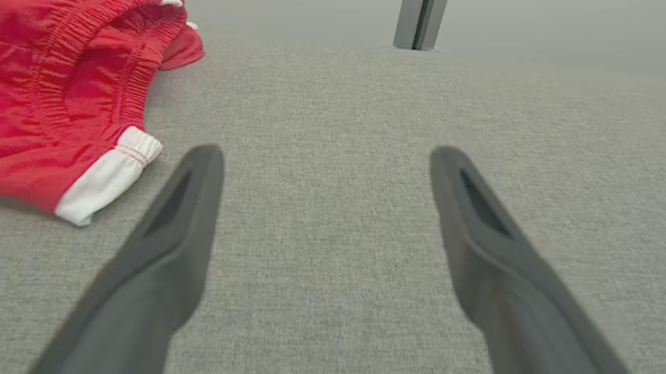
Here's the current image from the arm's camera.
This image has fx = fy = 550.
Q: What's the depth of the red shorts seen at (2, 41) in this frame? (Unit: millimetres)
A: 283 millimetres
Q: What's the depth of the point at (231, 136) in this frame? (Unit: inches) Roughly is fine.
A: 13 inches
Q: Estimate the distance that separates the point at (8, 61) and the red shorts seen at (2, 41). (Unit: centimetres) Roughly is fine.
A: 1 centimetre
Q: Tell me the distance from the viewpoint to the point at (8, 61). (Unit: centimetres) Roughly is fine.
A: 29 centimetres
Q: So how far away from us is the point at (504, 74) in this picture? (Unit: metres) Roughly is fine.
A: 0.45 metres
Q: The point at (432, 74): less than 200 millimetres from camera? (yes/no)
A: no
